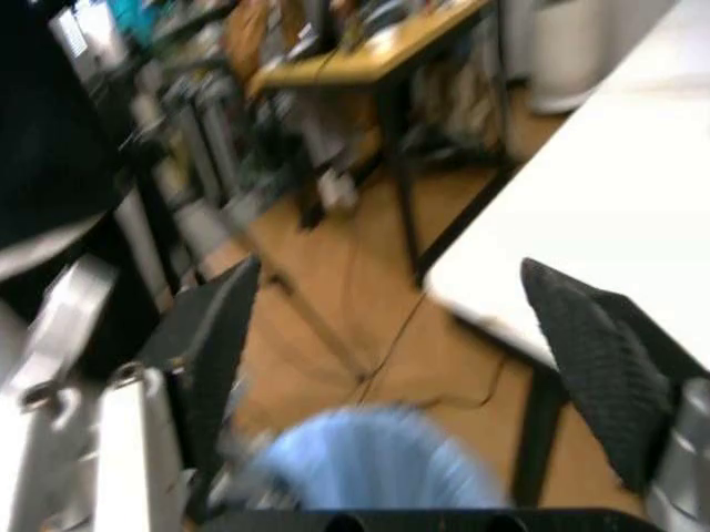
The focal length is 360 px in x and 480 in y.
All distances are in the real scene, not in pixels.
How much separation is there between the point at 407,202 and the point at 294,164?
0.912 metres

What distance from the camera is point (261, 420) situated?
1.421m

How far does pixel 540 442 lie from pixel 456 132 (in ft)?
6.095

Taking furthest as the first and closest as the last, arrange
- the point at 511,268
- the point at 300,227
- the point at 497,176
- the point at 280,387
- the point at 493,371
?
the point at 300,227 → the point at 497,176 → the point at 280,387 → the point at 493,371 → the point at 511,268

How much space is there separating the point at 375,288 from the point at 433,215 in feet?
1.745

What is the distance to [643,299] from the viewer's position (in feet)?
0.964

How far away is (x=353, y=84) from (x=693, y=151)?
3.608 feet

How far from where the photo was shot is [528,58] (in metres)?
2.143

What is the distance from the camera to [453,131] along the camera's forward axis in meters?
2.106

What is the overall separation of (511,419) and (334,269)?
1062 millimetres

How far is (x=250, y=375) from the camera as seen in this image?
1611 mm

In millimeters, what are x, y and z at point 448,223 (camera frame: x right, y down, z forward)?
(506, -161, 1884)

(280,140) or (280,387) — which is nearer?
(280,387)

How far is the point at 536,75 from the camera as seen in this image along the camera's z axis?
2158 millimetres

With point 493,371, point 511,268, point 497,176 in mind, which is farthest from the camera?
point 497,176

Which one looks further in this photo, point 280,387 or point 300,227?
point 300,227

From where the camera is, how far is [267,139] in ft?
7.132

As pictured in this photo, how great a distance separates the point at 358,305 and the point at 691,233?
1.400 metres

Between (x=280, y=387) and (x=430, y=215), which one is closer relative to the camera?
(x=280, y=387)

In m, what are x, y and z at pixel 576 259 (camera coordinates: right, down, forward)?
(0.216, -0.003, 0.344)

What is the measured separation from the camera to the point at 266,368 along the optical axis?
1609mm

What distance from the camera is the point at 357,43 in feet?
5.115

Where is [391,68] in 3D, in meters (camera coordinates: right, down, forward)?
(0.138, -0.521, 1.274)
